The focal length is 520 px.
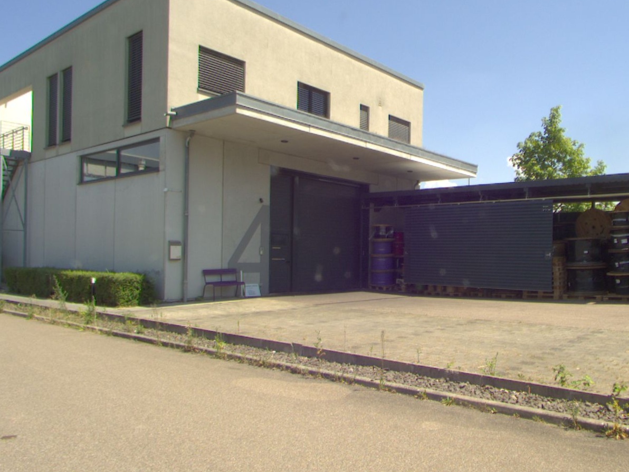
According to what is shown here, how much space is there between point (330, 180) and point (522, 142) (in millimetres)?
10343

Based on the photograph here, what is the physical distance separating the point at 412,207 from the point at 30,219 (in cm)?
1541

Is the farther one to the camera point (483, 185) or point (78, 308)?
point (483, 185)

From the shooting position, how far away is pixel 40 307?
49.1 ft

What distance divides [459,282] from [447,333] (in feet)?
28.2

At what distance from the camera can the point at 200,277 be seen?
625 inches

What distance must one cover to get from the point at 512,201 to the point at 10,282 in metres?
17.9

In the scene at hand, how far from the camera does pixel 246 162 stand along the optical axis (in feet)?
56.0

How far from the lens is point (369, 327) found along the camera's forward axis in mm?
10037

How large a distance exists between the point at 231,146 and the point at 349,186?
18.9 feet

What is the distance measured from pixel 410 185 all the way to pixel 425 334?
15049 mm

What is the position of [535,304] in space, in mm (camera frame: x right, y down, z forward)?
(6385, 1912, 14204)

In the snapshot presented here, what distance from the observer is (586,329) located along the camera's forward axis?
30.0 feet

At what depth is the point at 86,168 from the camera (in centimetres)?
1959

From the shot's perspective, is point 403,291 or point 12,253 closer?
point 403,291

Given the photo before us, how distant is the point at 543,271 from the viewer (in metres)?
15.2

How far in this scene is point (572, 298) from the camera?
607 inches

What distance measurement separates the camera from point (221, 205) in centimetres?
1643

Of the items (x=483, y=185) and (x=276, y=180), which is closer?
(x=483, y=185)

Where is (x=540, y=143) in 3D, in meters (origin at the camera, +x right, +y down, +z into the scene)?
(11.09, -4.40, 24.29)

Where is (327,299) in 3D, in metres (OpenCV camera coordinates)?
(0.46, 1.93, 16.37)

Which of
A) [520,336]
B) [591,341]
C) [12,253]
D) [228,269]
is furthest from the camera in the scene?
[12,253]

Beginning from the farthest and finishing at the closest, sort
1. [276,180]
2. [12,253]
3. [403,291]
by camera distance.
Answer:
[12,253] → [403,291] → [276,180]
